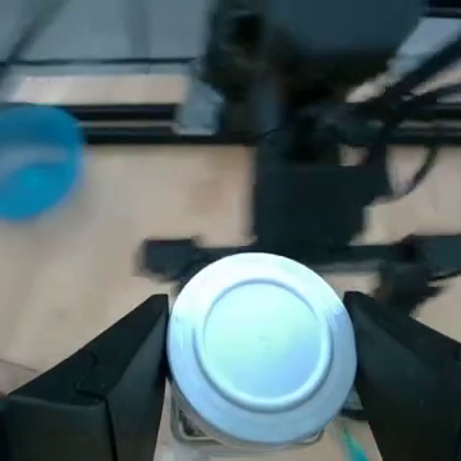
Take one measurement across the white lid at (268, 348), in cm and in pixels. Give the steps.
Actual size ≈ 4.0 cm
Endpoints: (168, 348), (354, 348)
Size in pixels = 354 - 168 = 186 px
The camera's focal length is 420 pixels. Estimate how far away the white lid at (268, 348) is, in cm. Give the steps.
Distance = focal length × actual size / size in pixels = 420 × 4.0 / 186 = 9.0 cm
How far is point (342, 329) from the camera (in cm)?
9.2
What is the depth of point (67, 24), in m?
2.670
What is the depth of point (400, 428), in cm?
7.8
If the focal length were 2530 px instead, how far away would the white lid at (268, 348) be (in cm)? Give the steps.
Distance = focal length × actual size / size in pixels = 2530 × 4.0 / 186 = 54.4 cm
